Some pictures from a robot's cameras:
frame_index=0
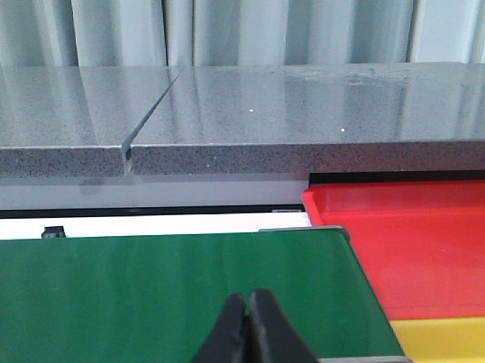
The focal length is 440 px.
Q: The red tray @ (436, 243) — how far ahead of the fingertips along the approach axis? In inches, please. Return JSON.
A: {"result_in": 13.9}
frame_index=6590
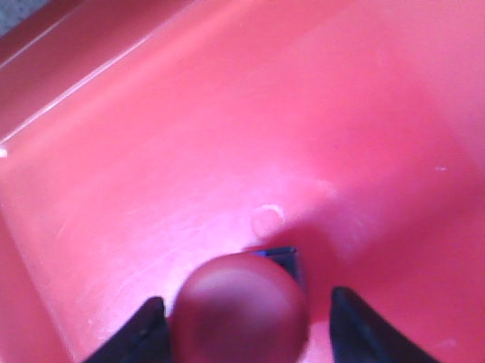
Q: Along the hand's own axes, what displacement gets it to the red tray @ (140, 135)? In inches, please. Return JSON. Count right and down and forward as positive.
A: {"right_in": -2.1, "down_in": -1.1, "forward_in": 4.4}
